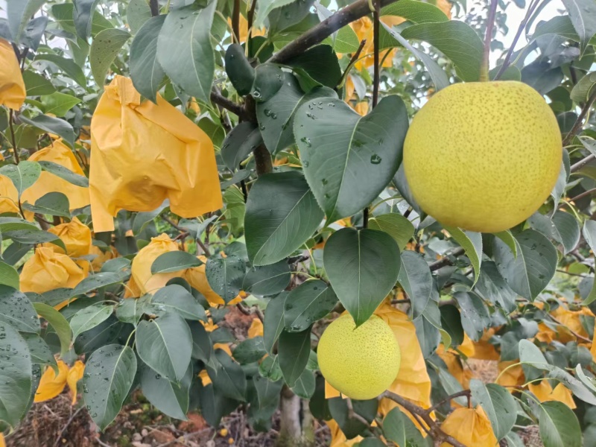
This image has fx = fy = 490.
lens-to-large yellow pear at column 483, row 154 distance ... 12.0 in.
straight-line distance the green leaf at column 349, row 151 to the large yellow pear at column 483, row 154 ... 3.3 in.
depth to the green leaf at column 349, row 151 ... 12.9 in.
